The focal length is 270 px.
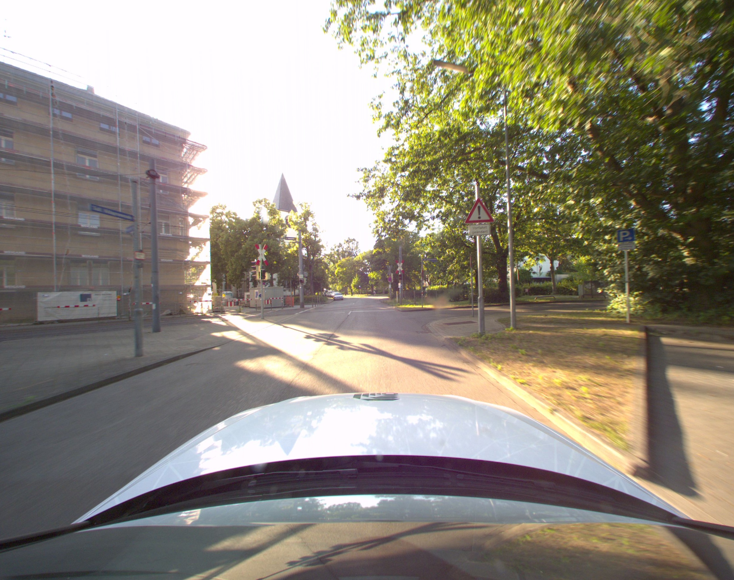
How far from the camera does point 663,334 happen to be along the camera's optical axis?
23.8 feet

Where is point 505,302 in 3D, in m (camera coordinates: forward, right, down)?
(19.98, 9.68, 0.98)

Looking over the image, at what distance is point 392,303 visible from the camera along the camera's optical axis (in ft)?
94.0

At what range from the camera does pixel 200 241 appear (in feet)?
78.4

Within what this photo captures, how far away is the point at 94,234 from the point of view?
2009 cm

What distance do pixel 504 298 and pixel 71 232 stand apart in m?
31.0

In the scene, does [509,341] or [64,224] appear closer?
[509,341]

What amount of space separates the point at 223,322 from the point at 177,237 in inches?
464

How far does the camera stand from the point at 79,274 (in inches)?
763

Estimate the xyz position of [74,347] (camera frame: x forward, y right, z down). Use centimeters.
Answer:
(851, -922, 182)

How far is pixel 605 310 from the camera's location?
12279 mm

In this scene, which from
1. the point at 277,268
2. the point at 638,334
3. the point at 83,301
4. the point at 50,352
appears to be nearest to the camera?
the point at 638,334

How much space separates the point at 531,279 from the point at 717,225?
1863 inches

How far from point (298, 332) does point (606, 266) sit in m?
12.4

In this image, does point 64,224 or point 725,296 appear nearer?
point 725,296

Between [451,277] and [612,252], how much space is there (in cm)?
1596

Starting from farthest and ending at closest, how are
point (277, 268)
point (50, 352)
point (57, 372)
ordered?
1. point (277, 268)
2. point (50, 352)
3. point (57, 372)

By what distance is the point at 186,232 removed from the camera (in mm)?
24330

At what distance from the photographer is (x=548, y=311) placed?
1342 centimetres

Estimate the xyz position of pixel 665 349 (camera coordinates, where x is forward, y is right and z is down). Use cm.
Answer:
(591, 630, 129)

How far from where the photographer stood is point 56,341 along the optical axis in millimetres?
9629

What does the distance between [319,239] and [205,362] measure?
43.8 m

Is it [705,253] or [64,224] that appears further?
[64,224]
